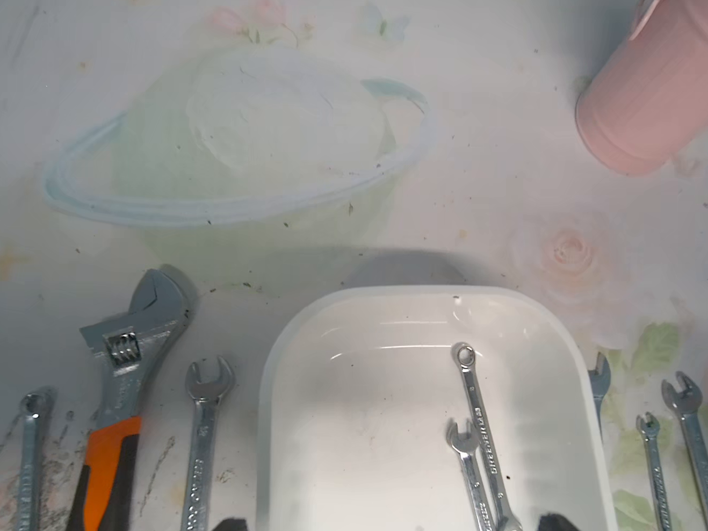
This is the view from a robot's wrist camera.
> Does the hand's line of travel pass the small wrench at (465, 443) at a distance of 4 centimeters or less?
no
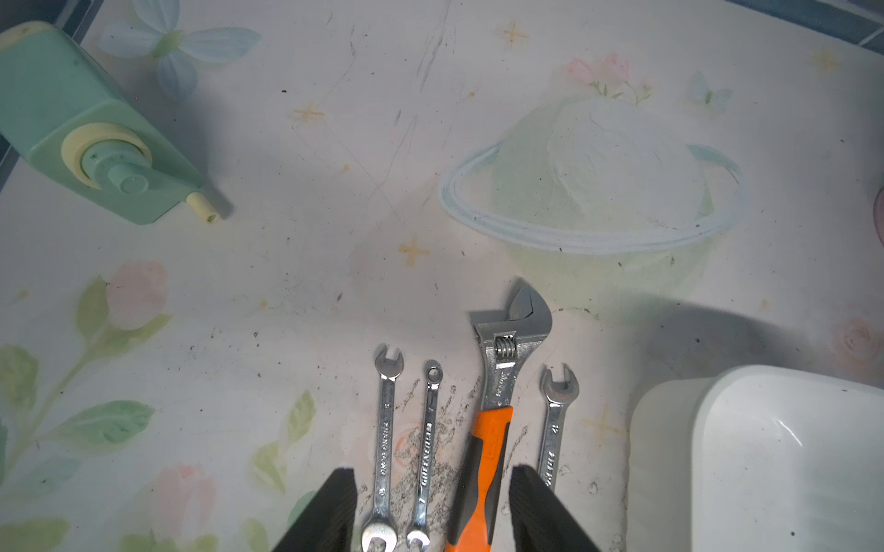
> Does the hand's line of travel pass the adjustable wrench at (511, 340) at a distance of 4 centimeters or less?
no
